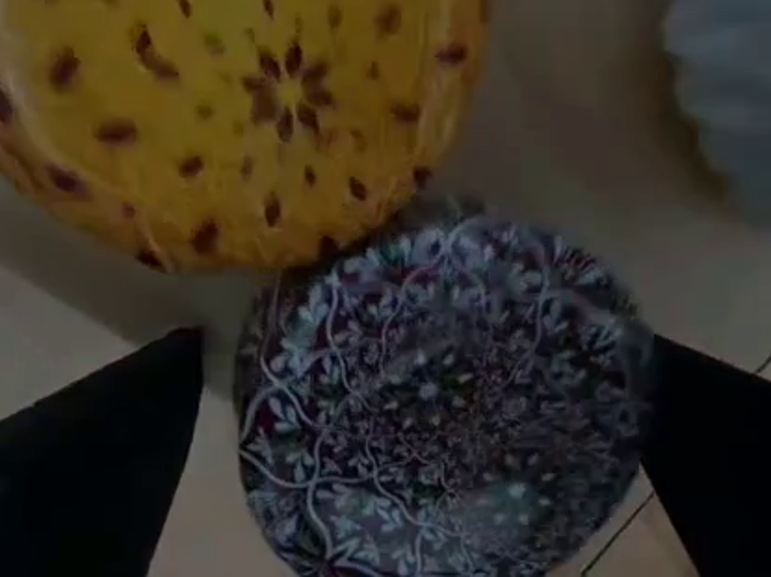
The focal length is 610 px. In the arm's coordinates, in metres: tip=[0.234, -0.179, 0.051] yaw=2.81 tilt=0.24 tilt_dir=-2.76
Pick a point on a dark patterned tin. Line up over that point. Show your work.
Dark patterned tin: pixel (435, 394)
Going straight down, the gripper lands at: (406, 349)
Gap right in the image ≈ -0.004 m
Gap up in the image ≈ 0.004 m
Image right, in the arm's axes = (cos(yaw), sin(yaw)) = (cos(2.81), sin(2.81)) = (-0.946, 0.326)
Image up, in the arm's axes = (-sin(yaw), cos(yaw)) = (-0.326, -0.946)
Move = gap right · image right + gap up · image up = -0.004 · (-0.946, 0.326) + 0.004 · (-0.326, -0.946) = (0.002, -0.005) m
New position = tip + move = (0.234, -0.179) + (0.002, -0.005) = (0.236, -0.184) m
Length of the move = √(0.002² + (-0.005)²) = 0.005 m
Lined up to begin with (within 0.02 m)? 0.005 < 0.02, so yes
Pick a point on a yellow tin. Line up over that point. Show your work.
Yellow tin: pixel (194, 67)
Going straight down, the gripper lands at: (406, 349)
Gap right in the image ≈ -0.034 m
Gap up in the image ≈ 0.046 m
Image right, in the arm's axes = (cos(yaw), sin(yaw)) = (cos(2.81), sin(2.81)) = (-0.946, 0.326)
Image up, in the arm's axes = (-sin(yaw), cos(yaw)) = (-0.326, -0.946)
Move = gap right · image right + gap up · image up = -0.034 · (-0.946, 0.326) + 0.046 · (-0.326, -0.946) = (0.017, -0.055) m
New position = tip + move = (0.234, -0.179) + (0.017, -0.055) = (0.251, -0.234) m
Length of the move = √(0.017² + (-0.055)²) = 0.058 m
Lined up to begin with (within 0.02 m)? 0.058 ≥ 0.02, so no
